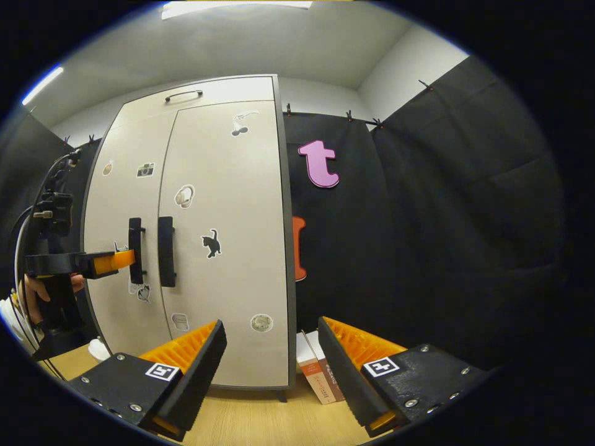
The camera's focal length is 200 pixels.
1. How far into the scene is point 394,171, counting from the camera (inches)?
I'd say 34.7 in.
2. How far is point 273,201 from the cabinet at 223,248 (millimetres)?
I'd say 135 mm.
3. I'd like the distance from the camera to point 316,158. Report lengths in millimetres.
Roughly 900 mm.
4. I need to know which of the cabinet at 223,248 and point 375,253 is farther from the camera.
The more distant is point 375,253.
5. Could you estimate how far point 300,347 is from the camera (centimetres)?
Approximately 44.5 cm.
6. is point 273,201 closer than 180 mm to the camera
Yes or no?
No.
